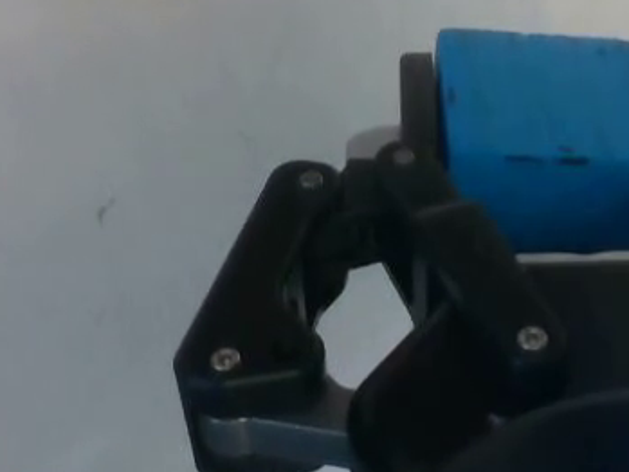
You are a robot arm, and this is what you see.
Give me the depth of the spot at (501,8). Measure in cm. Close to 44.9 centimetres.
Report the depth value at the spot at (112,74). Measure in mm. It's about 475 millimetres away.
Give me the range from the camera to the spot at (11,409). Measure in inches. The depth is 23.8 inches.
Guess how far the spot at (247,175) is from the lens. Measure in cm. That's 50.5 centimetres.
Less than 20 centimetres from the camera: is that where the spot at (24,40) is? No
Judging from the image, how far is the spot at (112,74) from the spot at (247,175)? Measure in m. About 0.074 metres.
